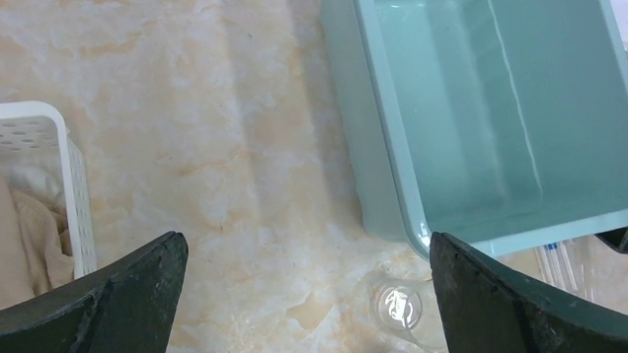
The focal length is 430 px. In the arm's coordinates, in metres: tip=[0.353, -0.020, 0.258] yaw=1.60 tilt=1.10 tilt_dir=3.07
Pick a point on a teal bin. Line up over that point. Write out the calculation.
Teal bin: at (501, 148)
Where the gripper would land: (256, 268)
Gap right in the image ≈ 0.252 m
Gap up in the image ≈ 0.126 m
Image right, in the arm's axes = (cos(yaw), sin(yaw)) = (cos(1.60), sin(1.60)) = (-0.029, 1.000)
Image up, in the arm's axes = (-sin(yaw), cos(yaw)) = (-1.000, -0.029)
Move = gap right × image right + gap up × image up = 0.252 × (-0.029, 1.000) + 0.126 × (-1.000, -0.029) = (-0.133, 0.248) m
New position = tip + move = (0.353, -0.020) + (-0.133, 0.248) = (0.220, 0.228) m
Distance to move = √((-0.133)² + 0.248²) = 0.281 m
Lined up before the move (within 0.02 m)? 0.281 ≥ 0.02, so no
